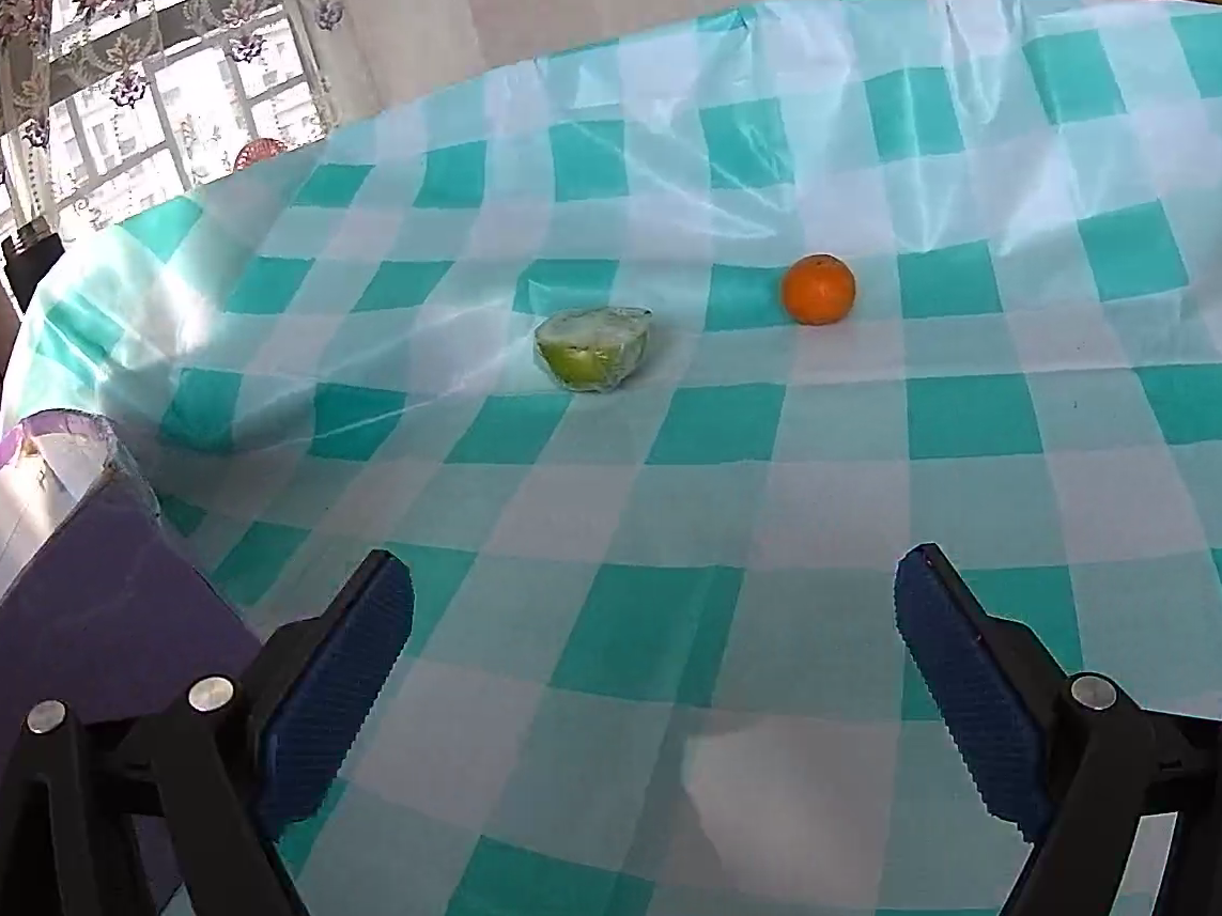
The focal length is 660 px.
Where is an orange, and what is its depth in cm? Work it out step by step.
Position in the image: (816, 292)
Opposite edges: (782, 289), (855, 289)
Apparent span = 855 - 782 = 73 px
True span ≈ 4.0 cm
Distance = focal length · true span / apparent span = 660 · 4.0 / 73 = 36.2 cm
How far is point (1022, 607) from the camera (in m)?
0.176
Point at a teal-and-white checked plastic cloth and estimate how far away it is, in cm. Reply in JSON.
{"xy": [1173, 350], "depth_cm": 24.8}
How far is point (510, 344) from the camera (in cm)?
38.2
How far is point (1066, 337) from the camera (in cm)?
28.1
